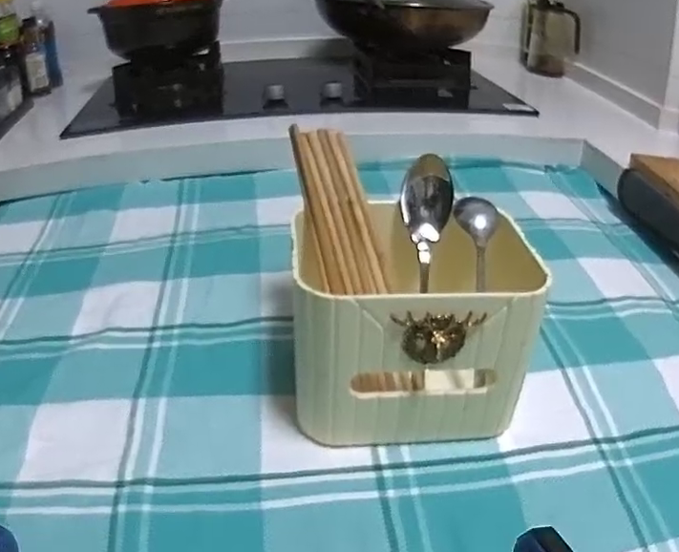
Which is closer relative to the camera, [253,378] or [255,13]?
[253,378]

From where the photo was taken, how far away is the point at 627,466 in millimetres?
378

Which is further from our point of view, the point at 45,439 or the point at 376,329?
the point at 45,439

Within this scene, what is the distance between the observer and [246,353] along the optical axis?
47.3cm

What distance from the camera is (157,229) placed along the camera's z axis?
65.5cm

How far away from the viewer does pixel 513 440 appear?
0.400 m

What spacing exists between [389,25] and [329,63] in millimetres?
287

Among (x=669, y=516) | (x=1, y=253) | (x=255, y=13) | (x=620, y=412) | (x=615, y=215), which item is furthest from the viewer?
(x=255, y=13)

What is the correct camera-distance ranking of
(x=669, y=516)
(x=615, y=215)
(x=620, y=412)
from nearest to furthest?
(x=669, y=516), (x=620, y=412), (x=615, y=215)

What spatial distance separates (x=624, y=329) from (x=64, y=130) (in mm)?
784

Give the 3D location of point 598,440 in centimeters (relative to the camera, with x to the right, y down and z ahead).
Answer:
(19.7, 11.5, 40.0)

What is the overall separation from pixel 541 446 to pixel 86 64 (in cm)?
120.9

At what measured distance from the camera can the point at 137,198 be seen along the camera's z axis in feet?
2.386

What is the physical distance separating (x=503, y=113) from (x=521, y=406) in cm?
59.8

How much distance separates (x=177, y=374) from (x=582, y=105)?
89.6cm

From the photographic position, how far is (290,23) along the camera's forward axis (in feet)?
4.018

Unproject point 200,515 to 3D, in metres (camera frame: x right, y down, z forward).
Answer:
(-0.085, 0.148, 0.337)

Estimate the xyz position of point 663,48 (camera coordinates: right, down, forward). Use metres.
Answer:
(0.579, -0.418, 0.880)

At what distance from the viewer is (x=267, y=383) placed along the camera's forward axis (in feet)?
1.453

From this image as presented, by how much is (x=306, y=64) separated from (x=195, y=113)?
384mm

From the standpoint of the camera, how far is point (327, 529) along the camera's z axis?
13.10 inches

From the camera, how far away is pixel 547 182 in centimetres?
79.8
